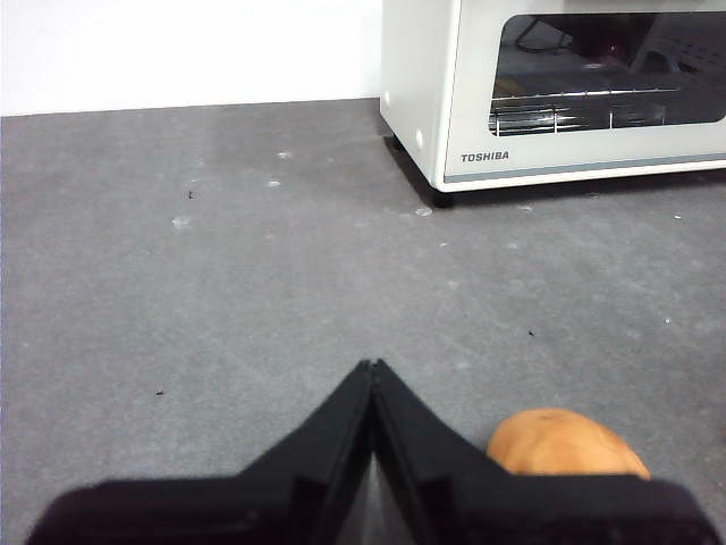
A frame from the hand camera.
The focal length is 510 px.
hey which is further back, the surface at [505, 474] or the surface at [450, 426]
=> The surface at [450, 426]
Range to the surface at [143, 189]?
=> 493mm
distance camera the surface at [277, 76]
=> 718mm
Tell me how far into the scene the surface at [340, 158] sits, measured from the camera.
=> 564mm
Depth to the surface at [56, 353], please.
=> 308mm
